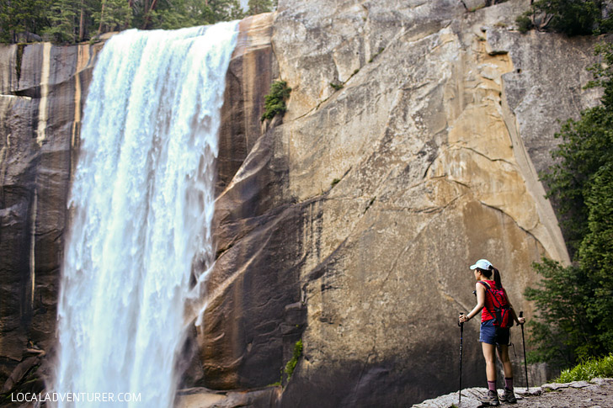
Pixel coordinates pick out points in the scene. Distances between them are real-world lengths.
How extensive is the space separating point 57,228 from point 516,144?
1630 centimetres

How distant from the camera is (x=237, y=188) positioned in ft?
48.7

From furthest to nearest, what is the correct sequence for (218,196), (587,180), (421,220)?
(218,196) → (421,220) → (587,180)

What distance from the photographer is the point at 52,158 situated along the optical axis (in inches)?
680

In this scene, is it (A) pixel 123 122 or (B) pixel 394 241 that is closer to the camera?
(B) pixel 394 241

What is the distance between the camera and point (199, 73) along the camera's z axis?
659 inches

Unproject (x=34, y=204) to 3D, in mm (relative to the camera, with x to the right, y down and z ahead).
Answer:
(-10478, 32, 16906)

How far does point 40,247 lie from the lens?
16.7 metres

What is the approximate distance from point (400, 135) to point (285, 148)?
3.92 metres

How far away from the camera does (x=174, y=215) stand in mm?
15281

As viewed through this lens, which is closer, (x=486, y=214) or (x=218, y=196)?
(x=486, y=214)

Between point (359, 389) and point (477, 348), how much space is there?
349 cm

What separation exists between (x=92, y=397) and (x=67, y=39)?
15.6 metres

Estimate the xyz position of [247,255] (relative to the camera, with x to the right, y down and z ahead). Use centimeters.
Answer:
(-188, 165, 1413)

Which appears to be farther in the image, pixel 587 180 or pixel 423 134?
pixel 423 134

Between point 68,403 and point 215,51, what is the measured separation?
13.6 metres

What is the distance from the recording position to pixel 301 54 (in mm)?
15891

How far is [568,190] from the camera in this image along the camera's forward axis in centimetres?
1117

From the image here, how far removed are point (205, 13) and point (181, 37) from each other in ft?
28.6

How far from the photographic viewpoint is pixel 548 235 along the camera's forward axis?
11945 millimetres

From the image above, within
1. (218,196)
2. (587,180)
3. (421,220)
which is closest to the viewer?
(587,180)

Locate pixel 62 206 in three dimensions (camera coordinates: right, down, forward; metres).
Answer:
(-9.38, 0.10, 16.91)

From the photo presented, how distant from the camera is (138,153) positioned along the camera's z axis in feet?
54.1
